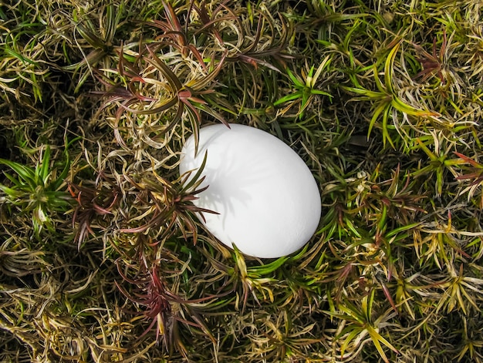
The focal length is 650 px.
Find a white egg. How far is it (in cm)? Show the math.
Location: (254, 190)
Opposite edges: (200, 130), (303, 244)
Size in pixels = √((303 − 200)² + (244 − 130)²) = 154 px
Physical size ≈ 5.5 cm
Depth = focal length × physical size ÷ size in pixels = 650 × 5.5 ÷ 154 = 23.2 cm
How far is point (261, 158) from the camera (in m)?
0.233
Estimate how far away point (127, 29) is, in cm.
25.4
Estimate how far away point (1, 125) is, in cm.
25.8
